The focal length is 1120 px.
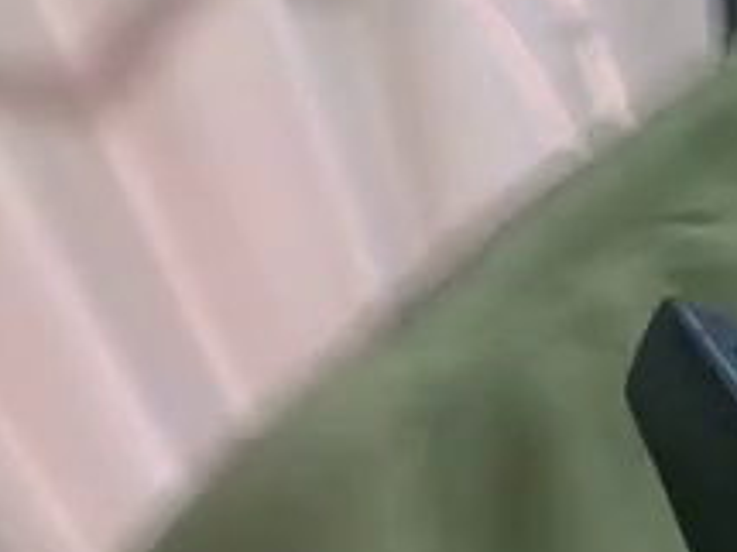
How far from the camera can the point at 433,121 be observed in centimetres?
86.4

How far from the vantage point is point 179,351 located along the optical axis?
0.789 meters

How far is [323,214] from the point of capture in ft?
2.537

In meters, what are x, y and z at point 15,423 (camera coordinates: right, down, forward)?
(-0.237, 0.097, 0.720)

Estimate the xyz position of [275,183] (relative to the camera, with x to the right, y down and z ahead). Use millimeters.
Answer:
(-64, -61, 754)

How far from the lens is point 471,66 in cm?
86.3

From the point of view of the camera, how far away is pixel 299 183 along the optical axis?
29.86 inches

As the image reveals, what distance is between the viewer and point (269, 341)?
81.9cm

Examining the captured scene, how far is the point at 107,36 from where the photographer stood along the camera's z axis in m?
0.674

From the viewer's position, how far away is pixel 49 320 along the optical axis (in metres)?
0.679

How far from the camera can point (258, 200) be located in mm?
757
